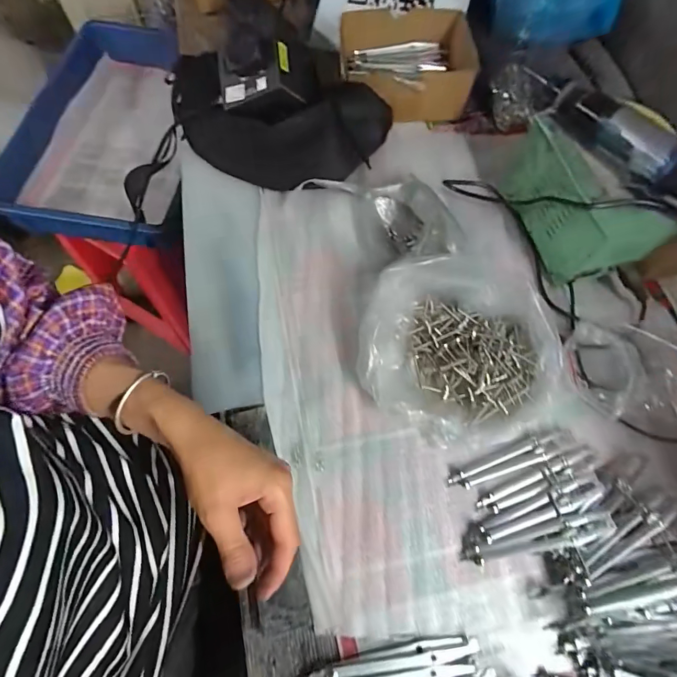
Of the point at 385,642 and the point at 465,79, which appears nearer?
the point at 385,642

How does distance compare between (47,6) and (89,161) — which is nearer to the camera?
(89,161)

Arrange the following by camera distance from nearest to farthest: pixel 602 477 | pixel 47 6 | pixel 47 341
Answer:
pixel 47 341
pixel 602 477
pixel 47 6

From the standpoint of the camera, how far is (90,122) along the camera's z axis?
0.712 metres

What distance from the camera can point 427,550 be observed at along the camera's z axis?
13.73 inches

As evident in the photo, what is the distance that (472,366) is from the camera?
392 millimetres

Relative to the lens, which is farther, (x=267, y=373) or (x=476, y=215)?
(x=476, y=215)

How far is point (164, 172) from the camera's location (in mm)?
677

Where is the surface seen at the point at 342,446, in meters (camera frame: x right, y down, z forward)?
(0.004, 0.101, 0.382)

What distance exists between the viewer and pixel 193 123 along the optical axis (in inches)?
19.58

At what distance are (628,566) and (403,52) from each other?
63.4 cm

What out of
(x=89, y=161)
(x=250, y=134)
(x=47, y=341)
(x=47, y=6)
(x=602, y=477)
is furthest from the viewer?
(x=47, y=6)

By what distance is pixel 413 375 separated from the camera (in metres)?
0.399

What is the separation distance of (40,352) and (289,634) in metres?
0.287

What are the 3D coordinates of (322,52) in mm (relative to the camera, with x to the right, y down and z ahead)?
(-23, -408, 579)

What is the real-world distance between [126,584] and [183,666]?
0.487ft

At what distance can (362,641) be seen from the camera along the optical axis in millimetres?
325

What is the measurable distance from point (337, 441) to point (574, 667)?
253 mm

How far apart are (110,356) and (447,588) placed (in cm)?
32.9

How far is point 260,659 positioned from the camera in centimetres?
32.2

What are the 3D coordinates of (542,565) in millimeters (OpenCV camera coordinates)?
(175, 195, 348)

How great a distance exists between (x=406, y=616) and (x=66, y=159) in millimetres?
835

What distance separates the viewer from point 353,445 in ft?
1.252
